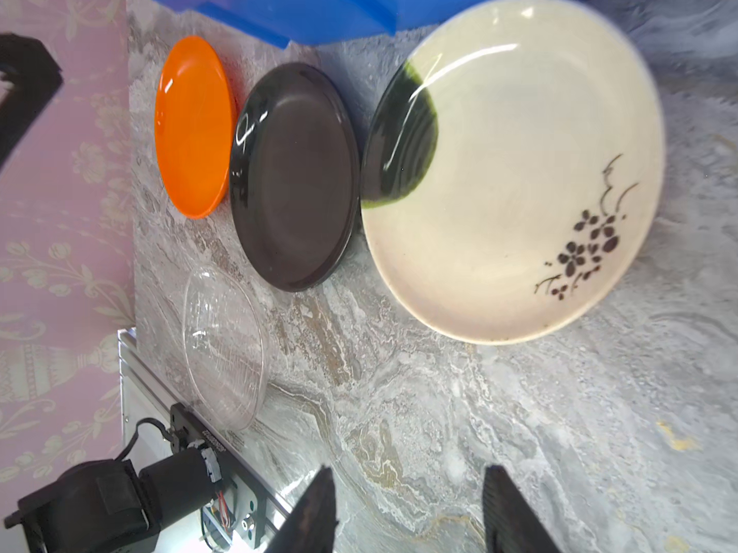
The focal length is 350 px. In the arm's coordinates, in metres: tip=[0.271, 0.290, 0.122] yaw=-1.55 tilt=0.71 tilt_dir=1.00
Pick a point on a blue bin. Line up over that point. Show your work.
Blue bin: at (303, 14)
Going straight down, the gripper lands at: (529, 374)
Gap right in the image ≈ -0.116 m
Gap up in the image ≈ 0.184 m
Image right, in the arm's axes = (cos(yaw), sin(yaw)) = (cos(-1.55), sin(-1.55)) = (0.021, -1.000)
Image up, in the arm's axes = (-sin(yaw), cos(yaw)) = (1.000, 0.021)
Move = gap right × image right + gap up × image up = -0.116 × (0.021, -1.000) + 0.184 × (1.000, 0.021) = (0.182, 0.120) m
New position = tip + move = (0.271, 0.290) + (0.182, 0.120) = (0.453, 0.410) m
Distance to move = √(0.182² + 0.120²) = 0.218 m
Lined up already (within 0.02 m)? 0.218 ≥ 0.02, so no
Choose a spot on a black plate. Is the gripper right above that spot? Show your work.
Black plate: at (296, 160)
Going straight down, the gripper lands at: (529, 374)
Gap right in the image ≈ -0.171 m
Gap up in the image ≈ 0.125 m
Image right, in the arm's axes = (cos(yaw), sin(yaw)) = (cos(-1.55), sin(-1.55)) = (0.021, -1.000)
Image up, in the arm's axes = (-sin(yaw), cos(yaw)) = (1.000, 0.021)
Move = gap right × image right + gap up × image up = -0.171 × (0.021, -1.000) + 0.125 × (1.000, 0.021) = (0.121, 0.174) m
New position = tip + move = (0.271, 0.290) + (0.121, 0.174) = (0.392, 0.464) m
Distance to move = √(0.121² + 0.174²) = 0.212 m
Lined up (within 0.02 m)? 0.212 ≥ 0.02, so no
